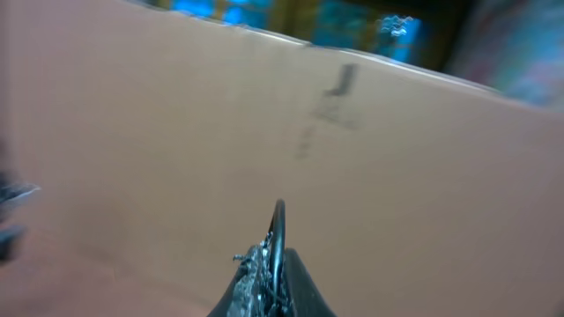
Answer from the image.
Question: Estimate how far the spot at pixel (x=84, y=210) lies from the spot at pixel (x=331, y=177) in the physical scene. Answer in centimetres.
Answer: 73.6 cm.

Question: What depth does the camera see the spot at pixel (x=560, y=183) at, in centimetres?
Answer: 54.4 cm.

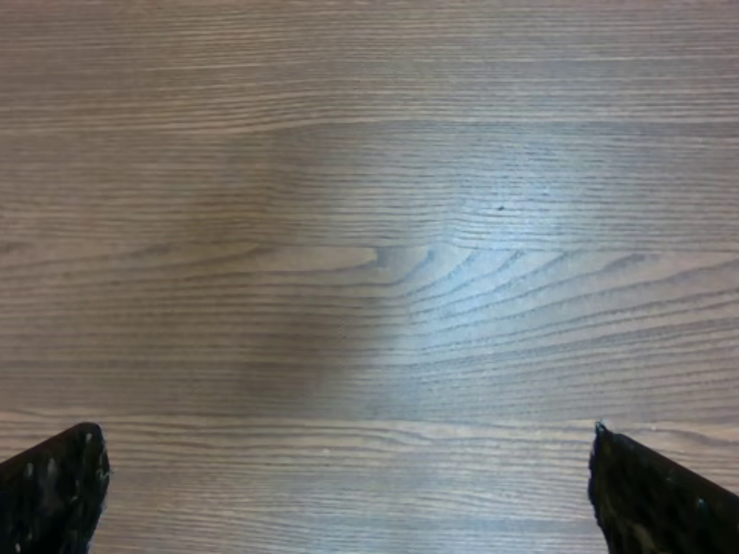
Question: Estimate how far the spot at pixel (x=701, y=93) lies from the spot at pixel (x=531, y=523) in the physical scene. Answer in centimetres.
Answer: 32.8 cm.

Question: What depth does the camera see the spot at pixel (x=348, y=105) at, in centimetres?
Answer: 35.1 cm.

